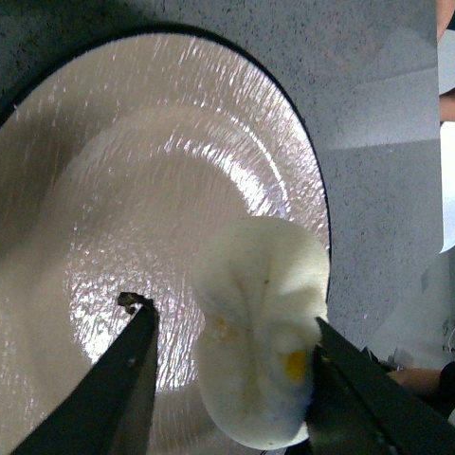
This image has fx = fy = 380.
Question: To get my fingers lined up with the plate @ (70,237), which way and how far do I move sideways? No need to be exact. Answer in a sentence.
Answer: Measured left/right from the fingertips, the plate @ (70,237) sits 5 cm to the left.

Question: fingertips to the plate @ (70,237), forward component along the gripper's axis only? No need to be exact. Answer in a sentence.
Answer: The plate @ (70,237) lies ahead of the gripper tips, along the gripper axis, by 5 cm.

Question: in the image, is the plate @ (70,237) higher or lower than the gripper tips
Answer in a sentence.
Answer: The plate @ (70,237) is higher in the image.

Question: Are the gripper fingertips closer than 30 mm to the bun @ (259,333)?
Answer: Yes.

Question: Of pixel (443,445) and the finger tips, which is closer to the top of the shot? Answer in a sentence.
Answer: The finger tips are closer to the top edge than pixel (443,445).

